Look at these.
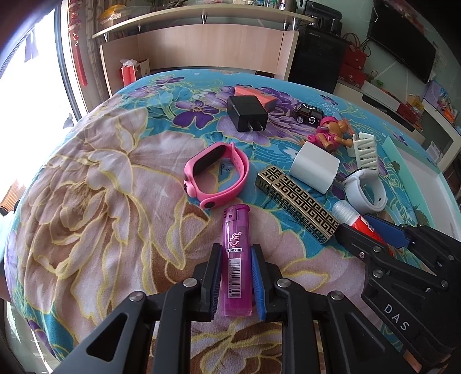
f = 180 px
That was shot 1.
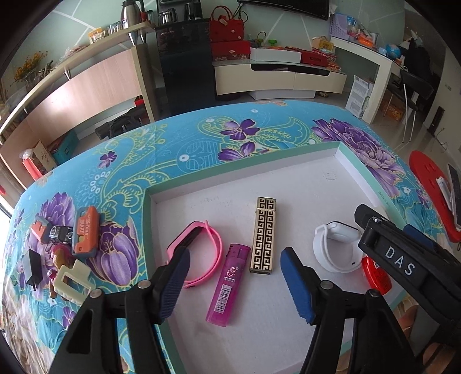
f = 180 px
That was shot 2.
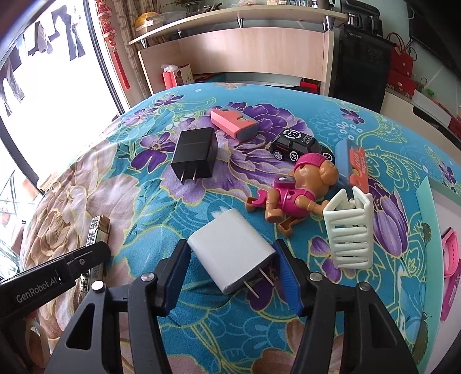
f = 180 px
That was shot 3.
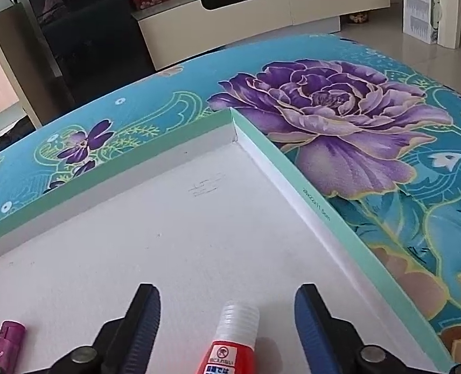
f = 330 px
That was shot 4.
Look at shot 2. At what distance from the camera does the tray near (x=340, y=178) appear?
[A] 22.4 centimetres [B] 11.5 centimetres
A
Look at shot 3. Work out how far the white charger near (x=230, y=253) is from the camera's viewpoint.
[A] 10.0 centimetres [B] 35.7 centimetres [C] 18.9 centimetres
A
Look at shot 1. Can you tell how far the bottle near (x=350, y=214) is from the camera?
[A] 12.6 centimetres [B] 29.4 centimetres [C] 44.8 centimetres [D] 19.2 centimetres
A
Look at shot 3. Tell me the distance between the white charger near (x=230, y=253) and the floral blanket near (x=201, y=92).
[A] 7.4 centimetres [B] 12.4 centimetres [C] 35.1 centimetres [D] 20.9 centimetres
C
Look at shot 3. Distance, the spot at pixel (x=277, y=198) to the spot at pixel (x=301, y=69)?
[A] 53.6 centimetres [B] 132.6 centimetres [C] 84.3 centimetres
B
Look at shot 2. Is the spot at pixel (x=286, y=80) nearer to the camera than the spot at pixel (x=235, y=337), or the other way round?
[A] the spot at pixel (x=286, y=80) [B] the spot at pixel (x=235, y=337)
B
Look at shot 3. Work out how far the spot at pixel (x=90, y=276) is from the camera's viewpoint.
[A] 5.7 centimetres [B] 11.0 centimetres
B
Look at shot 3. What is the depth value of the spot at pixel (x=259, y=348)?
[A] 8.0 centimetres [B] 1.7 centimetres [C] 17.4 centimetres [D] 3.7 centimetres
A
